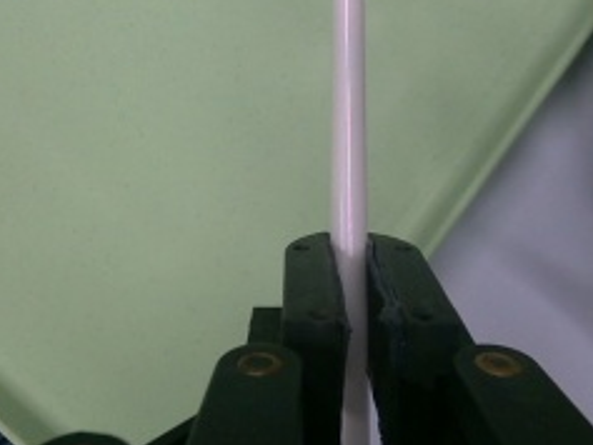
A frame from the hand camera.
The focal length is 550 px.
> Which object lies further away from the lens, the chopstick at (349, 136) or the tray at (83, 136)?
tray
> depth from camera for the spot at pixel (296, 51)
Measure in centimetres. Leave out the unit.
16.9
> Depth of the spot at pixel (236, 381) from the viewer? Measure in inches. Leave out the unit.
2.6
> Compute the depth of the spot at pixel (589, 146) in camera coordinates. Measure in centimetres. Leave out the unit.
15.2
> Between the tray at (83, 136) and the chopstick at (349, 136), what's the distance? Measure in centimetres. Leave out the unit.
12.0
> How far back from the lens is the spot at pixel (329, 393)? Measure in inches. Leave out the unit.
2.9
